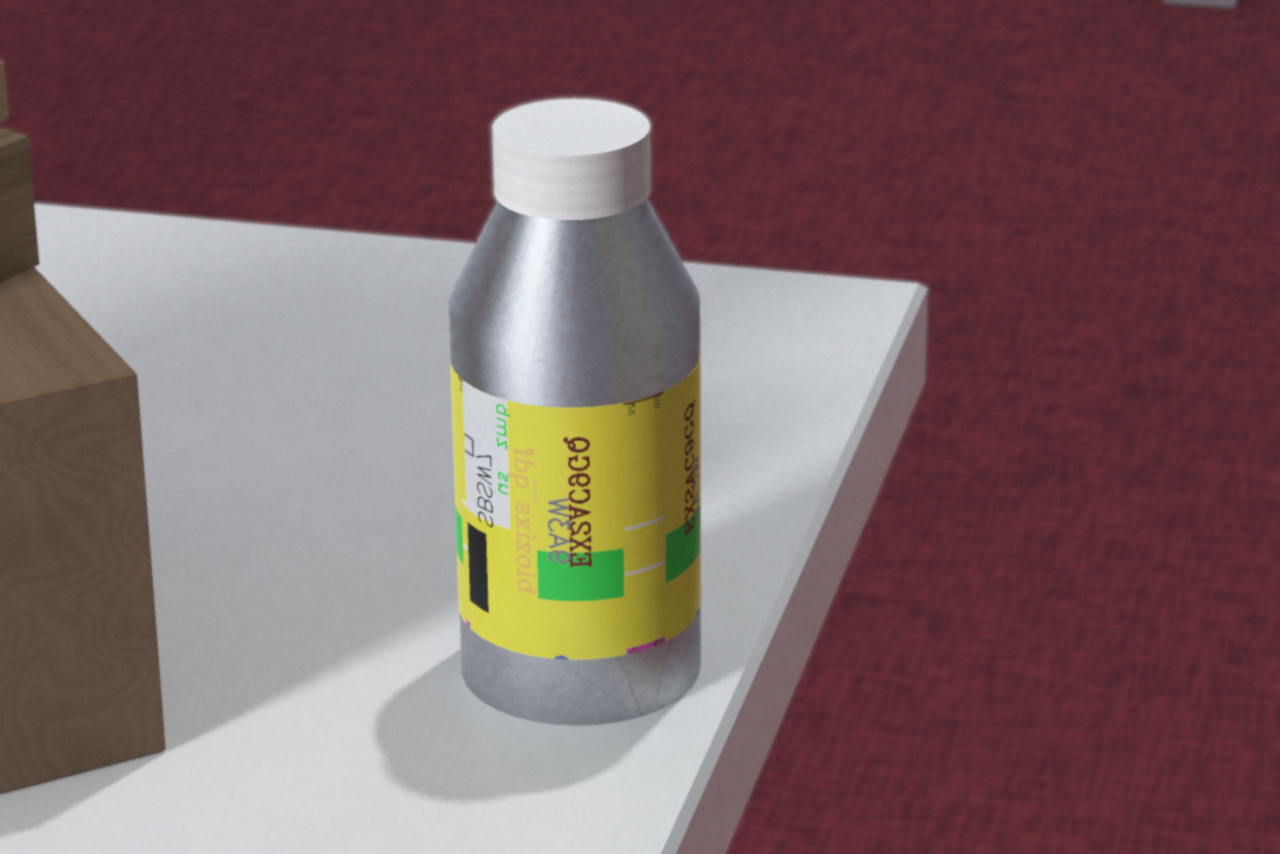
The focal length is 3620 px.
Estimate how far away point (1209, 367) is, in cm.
268.9
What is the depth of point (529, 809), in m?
0.69
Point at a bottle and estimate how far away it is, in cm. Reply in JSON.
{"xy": [576, 428], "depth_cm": 68.8}
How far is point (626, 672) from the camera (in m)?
0.71
